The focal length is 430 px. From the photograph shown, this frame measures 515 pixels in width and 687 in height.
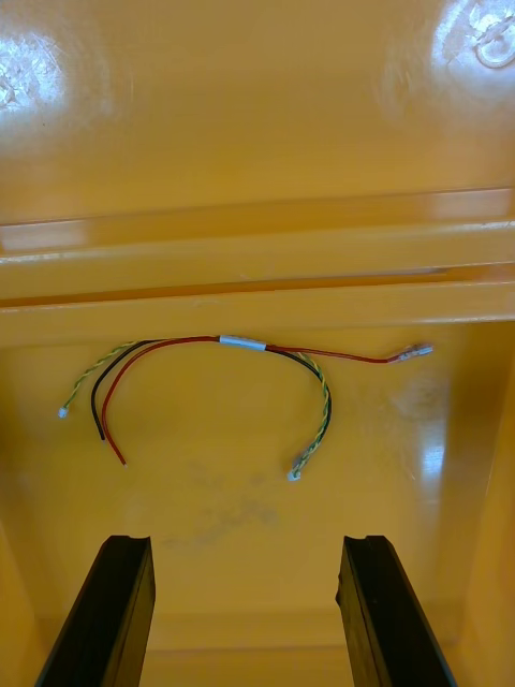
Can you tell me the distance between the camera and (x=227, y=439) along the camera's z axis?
0.780ft

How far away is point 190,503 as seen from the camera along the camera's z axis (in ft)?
0.838

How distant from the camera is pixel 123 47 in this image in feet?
0.552

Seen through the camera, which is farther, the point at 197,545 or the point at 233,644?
the point at 233,644

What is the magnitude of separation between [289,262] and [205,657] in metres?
0.309

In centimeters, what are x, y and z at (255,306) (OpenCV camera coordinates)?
(0.3, -1.2, 14.1)

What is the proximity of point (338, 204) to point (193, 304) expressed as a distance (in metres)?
0.090

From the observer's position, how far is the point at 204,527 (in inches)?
10.33

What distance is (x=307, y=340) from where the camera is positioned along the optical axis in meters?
0.216

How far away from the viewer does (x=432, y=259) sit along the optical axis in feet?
0.446

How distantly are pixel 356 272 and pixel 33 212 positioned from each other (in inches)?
5.86

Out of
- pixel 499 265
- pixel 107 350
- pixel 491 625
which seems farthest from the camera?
pixel 491 625

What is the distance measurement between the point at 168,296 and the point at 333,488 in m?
0.168

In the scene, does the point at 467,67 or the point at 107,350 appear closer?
the point at 467,67

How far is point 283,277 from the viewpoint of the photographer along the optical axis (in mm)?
139

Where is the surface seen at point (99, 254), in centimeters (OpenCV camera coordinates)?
(-4.8, -2.9, 13.7)

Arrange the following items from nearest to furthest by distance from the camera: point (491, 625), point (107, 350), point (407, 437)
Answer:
point (107, 350) → point (407, 437) → point (491, 625)

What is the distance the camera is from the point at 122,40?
167 mm

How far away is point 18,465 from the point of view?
0.245 meters

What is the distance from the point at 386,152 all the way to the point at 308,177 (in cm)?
3.5

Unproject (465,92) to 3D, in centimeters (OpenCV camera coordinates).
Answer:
(9.1, -10.5, 17.5)

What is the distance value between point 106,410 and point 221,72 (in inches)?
6.78

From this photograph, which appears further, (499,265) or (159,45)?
(159,45)
